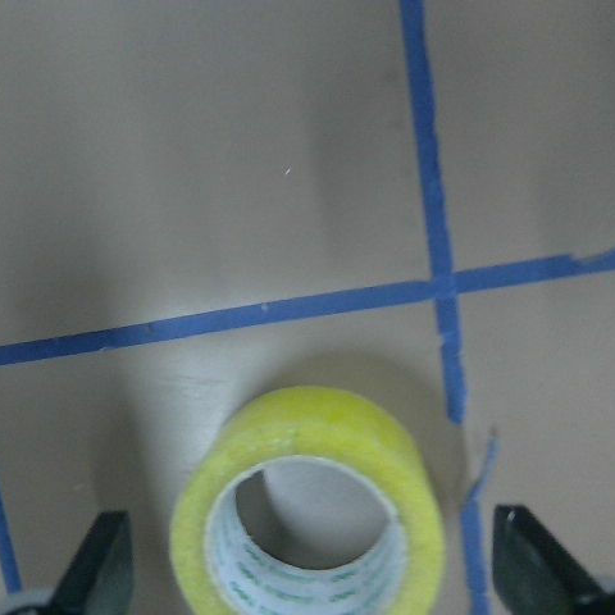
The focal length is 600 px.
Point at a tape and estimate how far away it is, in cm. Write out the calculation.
Position in the image: (331, 428)
Opposite edges: (180, 500), (434, 500)
Size in pixels = 434 - 180 = 254 px
Real size ≈ 10.3 cm
Distance = focal length * real size / size in pixels = 600 * 10.3 / 254 = 24.3 cm
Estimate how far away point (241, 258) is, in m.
0.27
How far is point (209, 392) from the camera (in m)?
0.29
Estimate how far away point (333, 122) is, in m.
0.26
